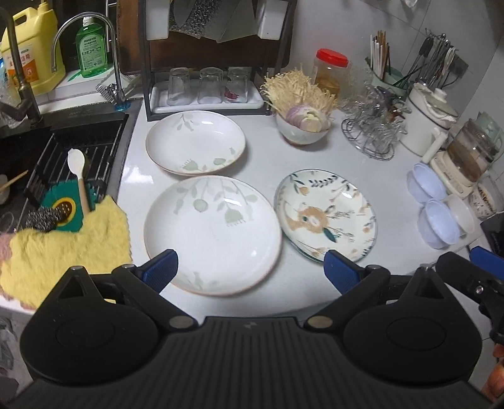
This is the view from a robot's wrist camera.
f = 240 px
Query: What is the depth value of the black rack at 147,73?
Result: 39.1 cm
Query: Guess how far the green dish soap bottle at 90,39 is from the lens.
Result: 41.8 cm
Query: Quick one: is the large white plate at 223,230 under 8 cm wide? Return a boolean.
Result: false
Query: Check which of the white spoon at 76,159 and the large white plate at 223,230 is farther from the camera.
Result: the white spoon
